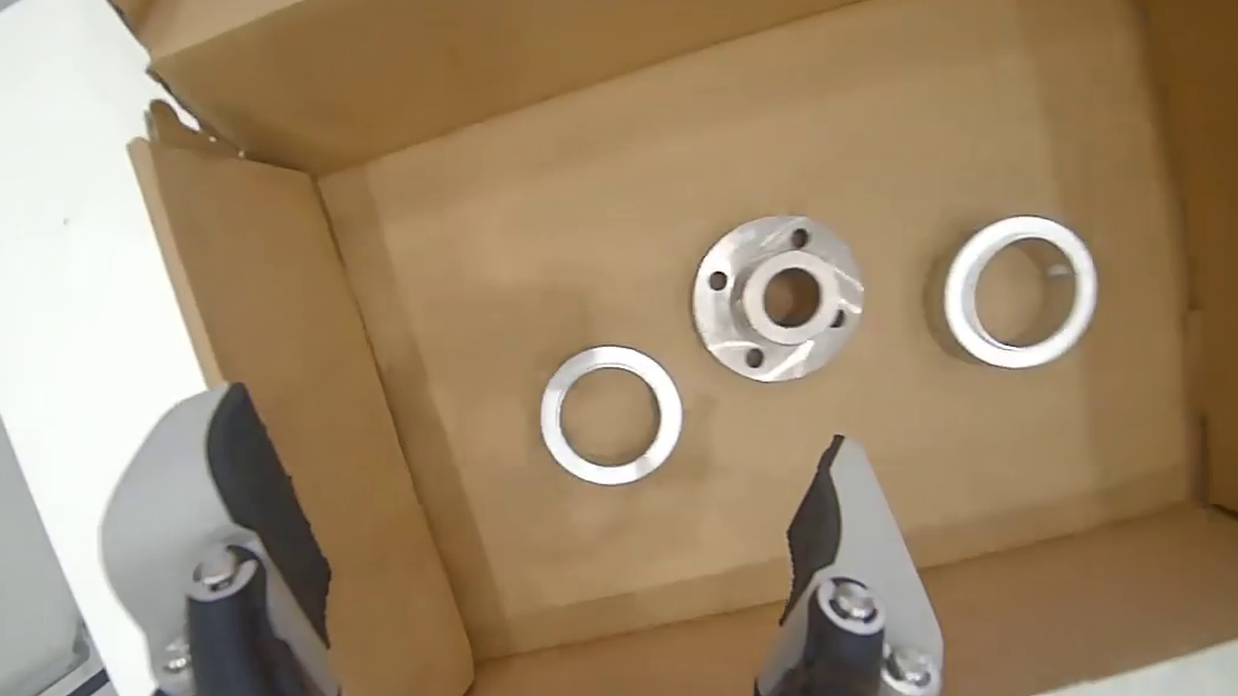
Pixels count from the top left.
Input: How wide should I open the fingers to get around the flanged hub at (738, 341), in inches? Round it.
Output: 2 in
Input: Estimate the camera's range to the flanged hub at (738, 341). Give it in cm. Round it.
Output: 20 cm
